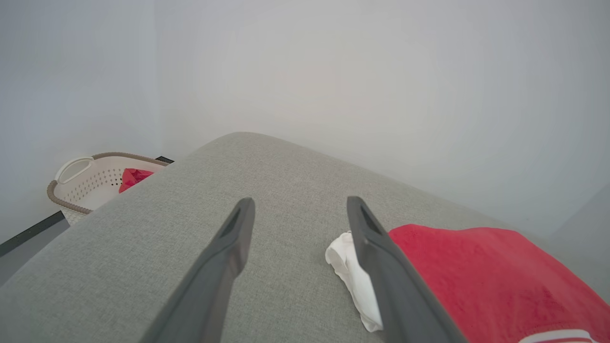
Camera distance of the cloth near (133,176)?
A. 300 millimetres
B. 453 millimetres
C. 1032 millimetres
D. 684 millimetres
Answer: D
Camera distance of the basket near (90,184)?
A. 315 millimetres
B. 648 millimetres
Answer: B
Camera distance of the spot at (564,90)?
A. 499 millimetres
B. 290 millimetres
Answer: A
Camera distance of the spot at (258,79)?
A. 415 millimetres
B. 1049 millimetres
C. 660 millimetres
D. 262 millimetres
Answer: C
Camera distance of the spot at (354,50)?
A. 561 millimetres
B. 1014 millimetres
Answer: A
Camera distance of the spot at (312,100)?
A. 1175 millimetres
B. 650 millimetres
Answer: B
